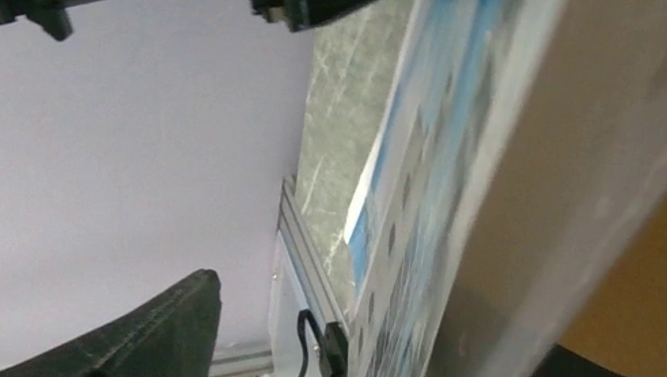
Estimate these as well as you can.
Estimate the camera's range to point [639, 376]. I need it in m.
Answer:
roughly 0.214m
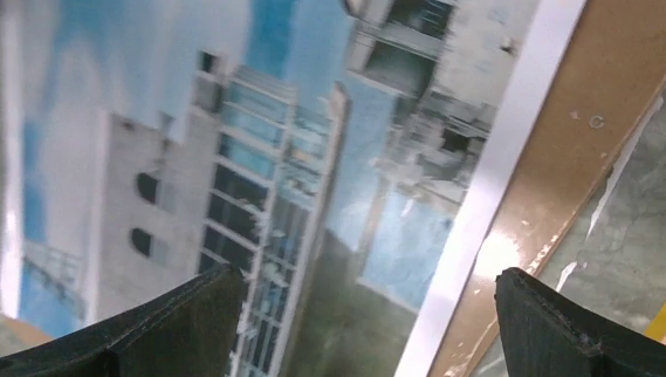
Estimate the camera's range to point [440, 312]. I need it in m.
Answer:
roughly 0.218m
